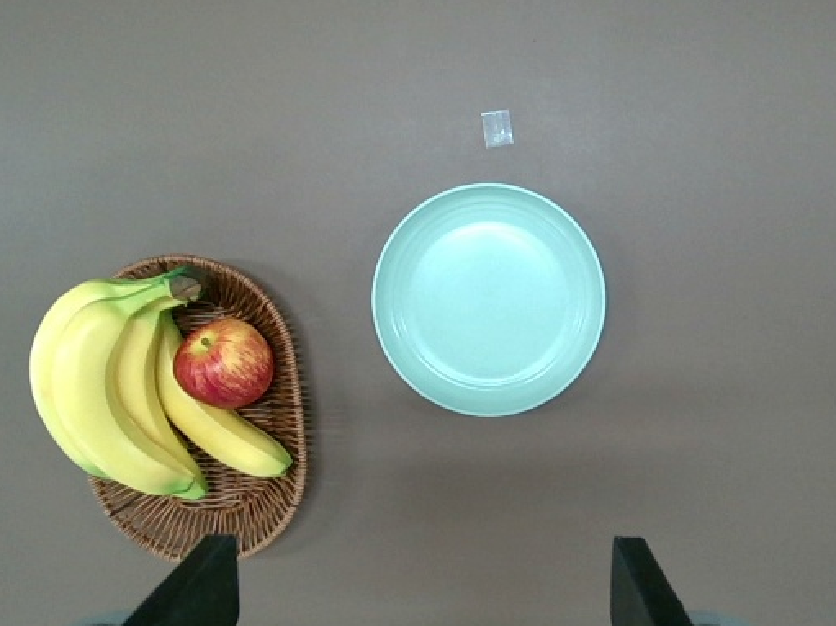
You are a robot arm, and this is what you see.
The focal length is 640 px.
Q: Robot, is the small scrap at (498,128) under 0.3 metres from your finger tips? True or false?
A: false
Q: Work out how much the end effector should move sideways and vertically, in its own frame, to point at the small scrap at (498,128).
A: right 0.037 metres, up 0.185 metres
